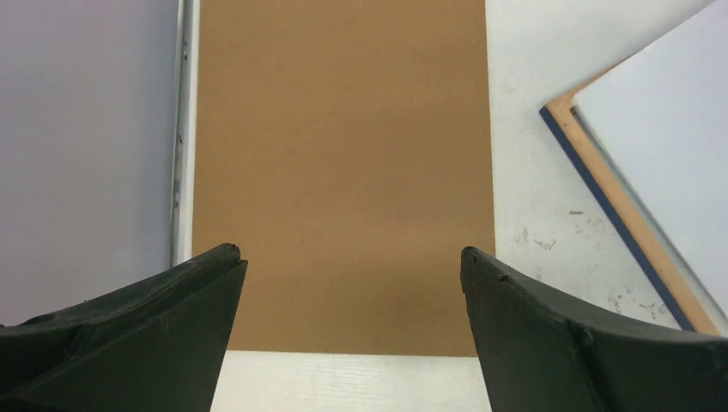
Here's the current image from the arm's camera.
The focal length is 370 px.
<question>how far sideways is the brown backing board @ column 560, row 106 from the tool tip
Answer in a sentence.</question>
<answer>The off-center distance of the brown backing board @ column 560, row 106 from the gripper centerline is 7.3 inches to the right.</answer>
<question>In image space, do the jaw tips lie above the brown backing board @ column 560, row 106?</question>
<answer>No.</answer>
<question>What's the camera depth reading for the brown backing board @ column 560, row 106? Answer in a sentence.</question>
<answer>The depth at the brown backing board @ column 560, row 106 is 13.4 inches.</answer>
